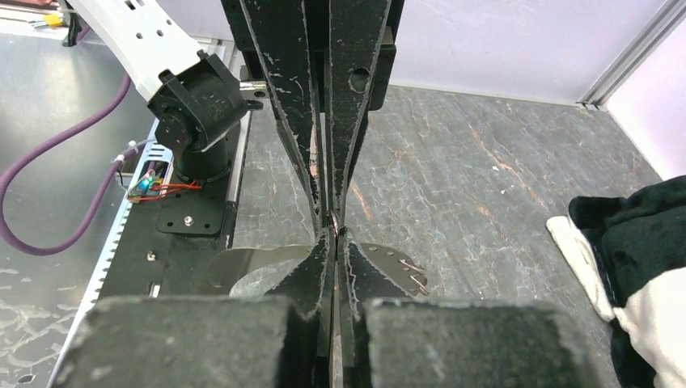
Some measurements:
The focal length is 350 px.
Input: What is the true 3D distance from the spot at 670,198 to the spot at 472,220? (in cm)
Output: 22.7
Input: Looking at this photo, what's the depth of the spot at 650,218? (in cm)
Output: 41.5
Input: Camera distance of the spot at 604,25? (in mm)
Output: 643
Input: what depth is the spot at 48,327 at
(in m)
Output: 0.315
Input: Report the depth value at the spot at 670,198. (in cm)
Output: 41.9
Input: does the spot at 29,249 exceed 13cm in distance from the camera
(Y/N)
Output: Y
